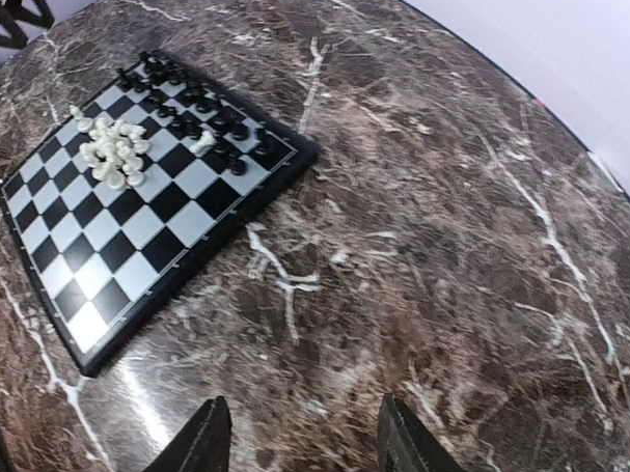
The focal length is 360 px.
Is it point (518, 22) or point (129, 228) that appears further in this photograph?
point (518, 22)

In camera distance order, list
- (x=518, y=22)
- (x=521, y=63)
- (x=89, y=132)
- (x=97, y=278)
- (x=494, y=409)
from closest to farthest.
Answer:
(x=494, y=409)
(x=97, y=278)
(x=89, y=132)
(x=518, y=22)
(x=521, y=63)

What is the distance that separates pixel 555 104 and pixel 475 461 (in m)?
0.420

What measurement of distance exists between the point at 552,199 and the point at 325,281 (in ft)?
0.818

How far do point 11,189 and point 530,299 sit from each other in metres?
0.557

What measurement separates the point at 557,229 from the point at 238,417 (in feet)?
1.096

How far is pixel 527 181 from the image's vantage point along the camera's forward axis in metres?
0.318

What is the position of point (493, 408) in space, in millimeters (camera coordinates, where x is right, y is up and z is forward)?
(143, -136, 236)

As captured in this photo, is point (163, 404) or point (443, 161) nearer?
point (163, 404)

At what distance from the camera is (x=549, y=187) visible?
1.035 ft

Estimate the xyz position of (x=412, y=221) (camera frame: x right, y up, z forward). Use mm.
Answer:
(85, 13, 302)

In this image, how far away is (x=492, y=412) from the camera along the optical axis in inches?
9.23

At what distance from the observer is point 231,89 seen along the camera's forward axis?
372 millimetres

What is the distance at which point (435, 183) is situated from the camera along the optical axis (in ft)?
1.042

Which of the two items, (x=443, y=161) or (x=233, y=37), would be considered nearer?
(x=443, y=161)

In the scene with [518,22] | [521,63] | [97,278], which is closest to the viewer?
[97,278]

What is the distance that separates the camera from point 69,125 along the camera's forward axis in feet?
1.128

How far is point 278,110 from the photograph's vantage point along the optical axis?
356mm

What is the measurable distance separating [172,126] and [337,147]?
0.166 m

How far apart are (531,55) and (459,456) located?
454 millimetres

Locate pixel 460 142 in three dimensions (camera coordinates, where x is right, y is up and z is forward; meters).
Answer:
(0.149, 0.095, 0.336)

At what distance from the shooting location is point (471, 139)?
0.339 metres

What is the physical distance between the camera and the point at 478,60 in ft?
1.288
